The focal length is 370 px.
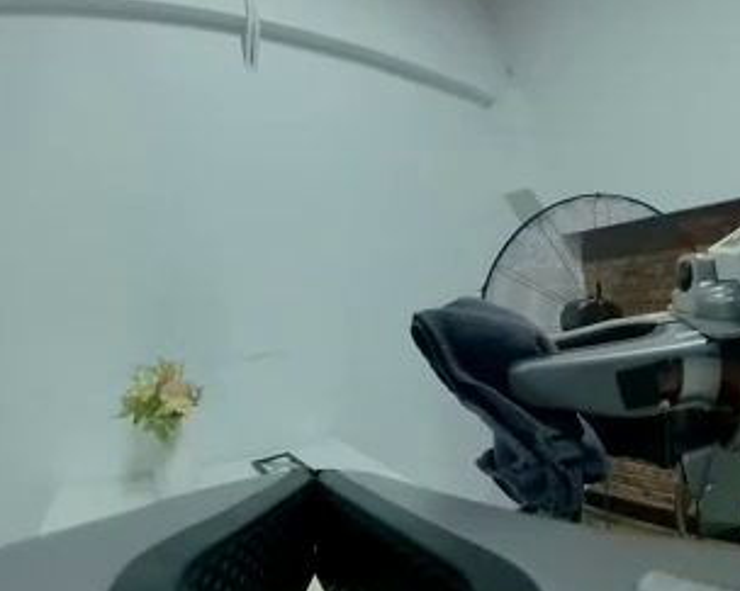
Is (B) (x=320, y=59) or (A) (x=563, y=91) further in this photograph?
(A) (x=563, y=91)

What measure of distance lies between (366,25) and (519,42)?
1.029 metres

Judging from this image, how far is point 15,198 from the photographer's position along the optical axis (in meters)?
0.640

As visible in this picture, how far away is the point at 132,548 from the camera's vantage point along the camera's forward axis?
0.053 metres

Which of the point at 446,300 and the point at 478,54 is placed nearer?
the point at 446,300

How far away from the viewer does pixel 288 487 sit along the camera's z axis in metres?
0.091

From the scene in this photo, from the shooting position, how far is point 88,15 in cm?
74.0

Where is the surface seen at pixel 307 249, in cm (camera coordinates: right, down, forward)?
(-19.0, -14.5, 111.7)

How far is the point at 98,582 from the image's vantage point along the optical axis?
4.2 centimetres

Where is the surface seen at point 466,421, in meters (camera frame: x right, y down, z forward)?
(0.401, 0.513, 1.462)

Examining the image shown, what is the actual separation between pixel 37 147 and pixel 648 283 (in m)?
2.340

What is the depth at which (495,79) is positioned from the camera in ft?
5.857

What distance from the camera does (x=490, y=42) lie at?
182.5 centimetres

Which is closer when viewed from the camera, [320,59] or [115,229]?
[115,229]

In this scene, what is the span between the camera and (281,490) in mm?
90

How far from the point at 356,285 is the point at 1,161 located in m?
1.100

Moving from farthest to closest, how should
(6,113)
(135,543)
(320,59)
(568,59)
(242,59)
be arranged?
(568,59) > (320,59) > (242,59) > (6,113) > (135,543)

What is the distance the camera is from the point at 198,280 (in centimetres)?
91.3

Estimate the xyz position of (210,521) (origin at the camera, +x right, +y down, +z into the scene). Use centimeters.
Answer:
(-3.4, 5.1, 6.8)

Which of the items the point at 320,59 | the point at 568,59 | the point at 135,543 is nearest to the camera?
the point at 135,543

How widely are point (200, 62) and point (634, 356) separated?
126.5cm

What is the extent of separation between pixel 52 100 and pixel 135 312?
2.092 ft

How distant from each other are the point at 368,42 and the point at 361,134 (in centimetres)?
40.6
